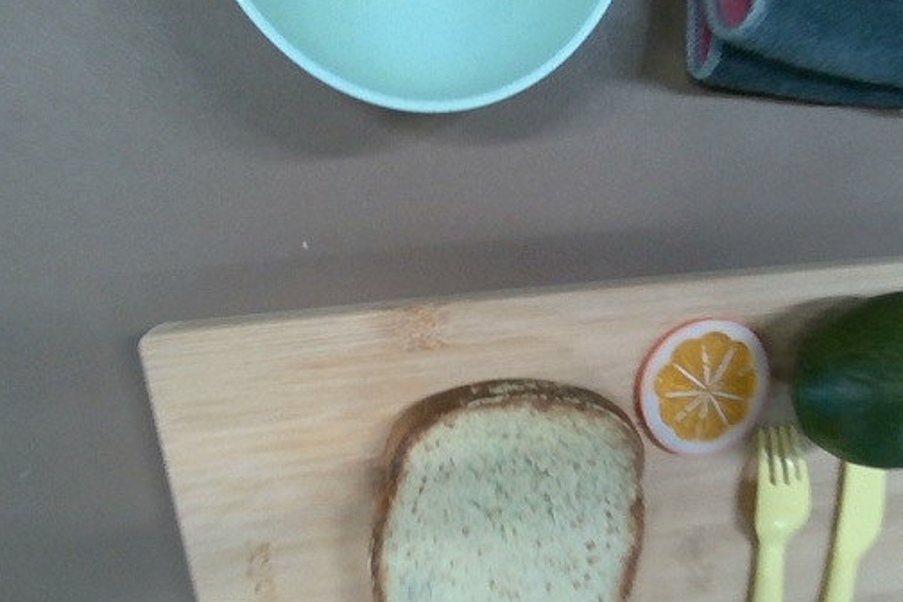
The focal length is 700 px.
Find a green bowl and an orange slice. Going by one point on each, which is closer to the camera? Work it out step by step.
Green bowl: pixel (416, 29), depth ≈ 22.2 cm
Orange slice: pixel (703, 382), depth ≈ 28.1 cm
Depths: 22.2 < 28.1
Closer to the camera: green bowl
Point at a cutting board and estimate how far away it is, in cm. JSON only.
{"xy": [276, 405], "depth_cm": 25.3}
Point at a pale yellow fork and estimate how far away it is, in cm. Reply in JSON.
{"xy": [782, 472], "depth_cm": 29.5}
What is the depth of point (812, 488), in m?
0.31
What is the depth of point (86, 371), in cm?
25.0
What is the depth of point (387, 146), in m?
0.25
